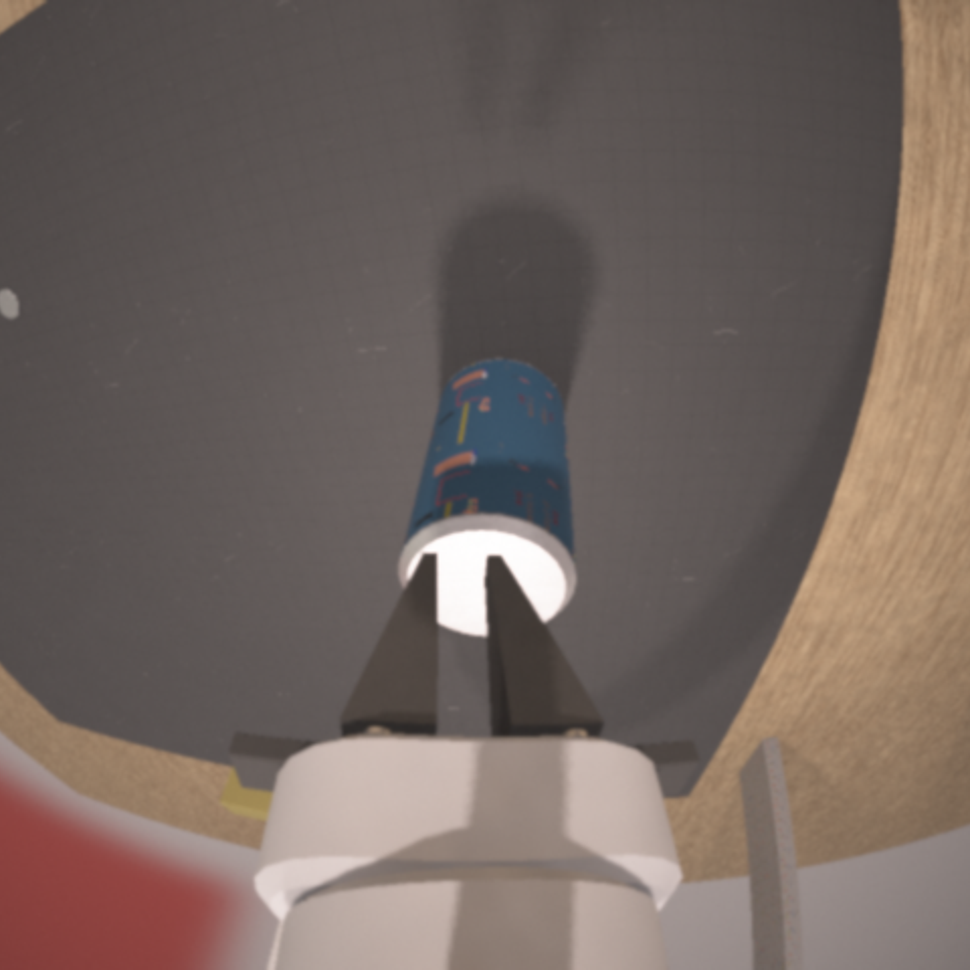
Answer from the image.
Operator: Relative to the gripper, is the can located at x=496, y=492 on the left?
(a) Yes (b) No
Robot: b
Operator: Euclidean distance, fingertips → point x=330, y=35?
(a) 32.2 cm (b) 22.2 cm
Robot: b
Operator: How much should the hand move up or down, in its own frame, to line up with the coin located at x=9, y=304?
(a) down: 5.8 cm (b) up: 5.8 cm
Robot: b
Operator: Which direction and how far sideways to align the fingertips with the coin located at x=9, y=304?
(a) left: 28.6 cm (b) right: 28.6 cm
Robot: a
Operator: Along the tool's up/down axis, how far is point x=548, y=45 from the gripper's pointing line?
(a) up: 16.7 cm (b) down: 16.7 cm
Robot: a
